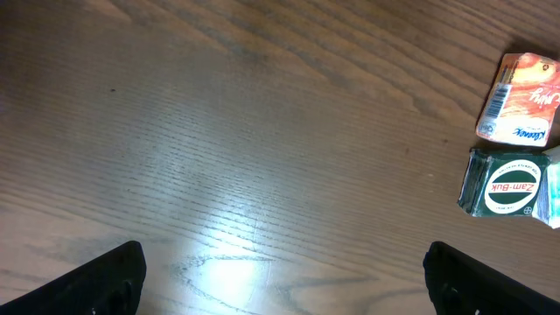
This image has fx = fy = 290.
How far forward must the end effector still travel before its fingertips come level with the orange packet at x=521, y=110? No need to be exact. ~16cm
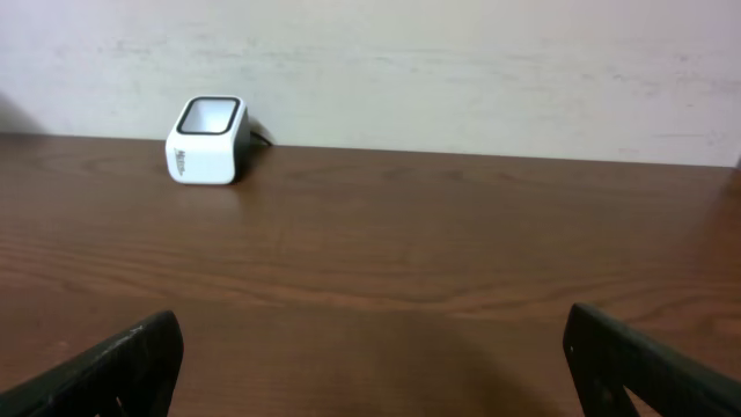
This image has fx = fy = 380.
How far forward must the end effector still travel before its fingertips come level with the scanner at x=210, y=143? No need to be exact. ~39cm
